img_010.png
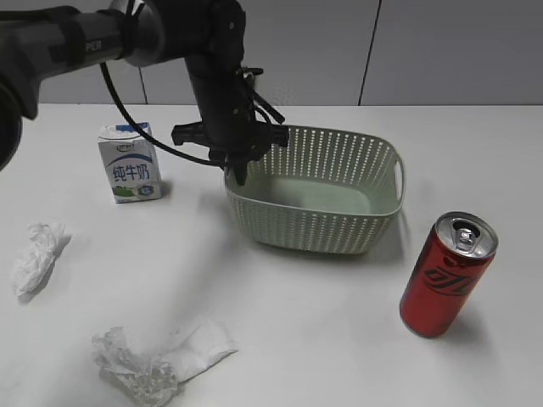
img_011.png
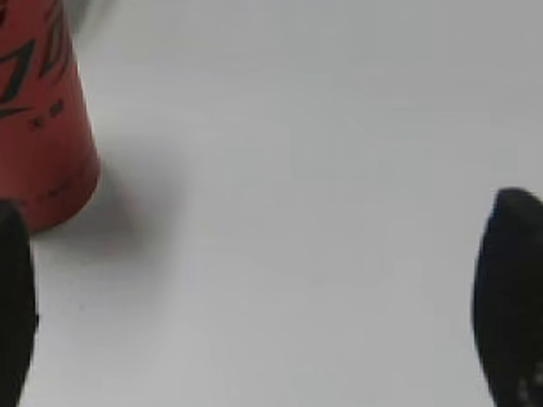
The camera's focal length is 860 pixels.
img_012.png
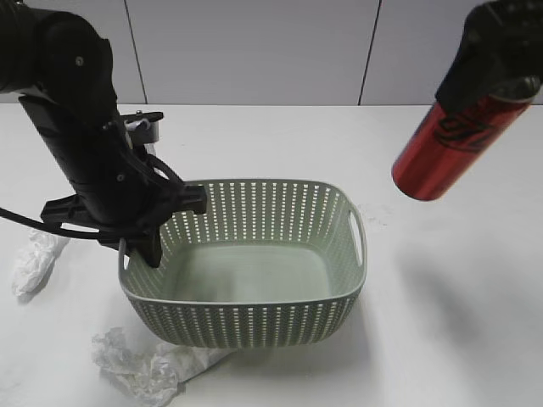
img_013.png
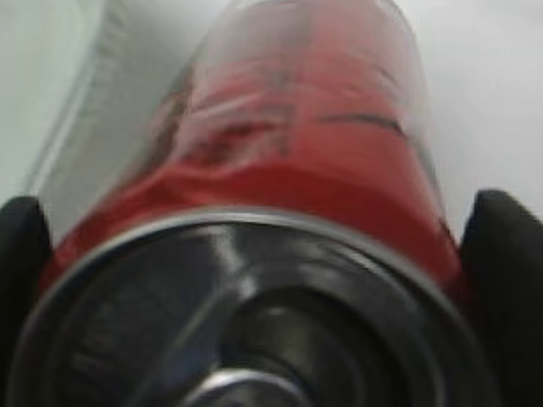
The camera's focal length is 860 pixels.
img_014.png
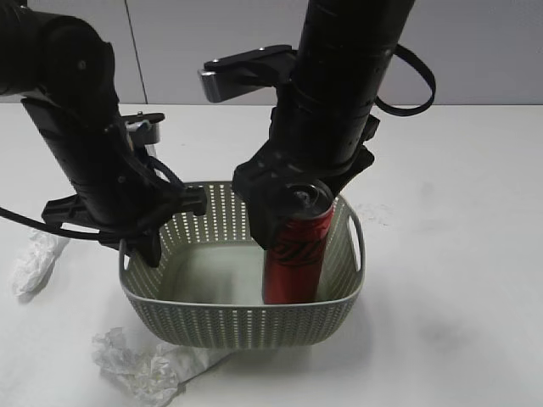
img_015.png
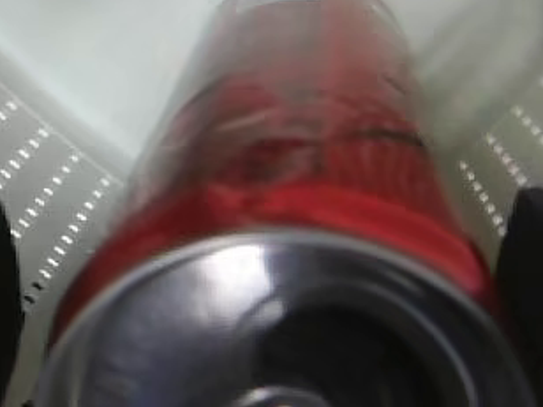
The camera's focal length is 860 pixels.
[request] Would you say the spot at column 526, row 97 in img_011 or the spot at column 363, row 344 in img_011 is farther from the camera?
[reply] The spot at column 526, row 97 in img_011
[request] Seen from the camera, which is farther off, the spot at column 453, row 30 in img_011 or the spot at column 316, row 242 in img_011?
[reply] The spot at column 453, row 30 in img_011
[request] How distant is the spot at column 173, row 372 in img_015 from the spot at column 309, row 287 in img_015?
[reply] 0.016 m
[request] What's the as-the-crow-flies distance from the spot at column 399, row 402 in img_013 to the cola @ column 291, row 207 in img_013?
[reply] 0.024 m
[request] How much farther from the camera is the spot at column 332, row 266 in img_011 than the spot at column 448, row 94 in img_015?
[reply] 0.105 m
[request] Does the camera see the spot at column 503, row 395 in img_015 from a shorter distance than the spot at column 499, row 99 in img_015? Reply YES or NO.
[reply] YES
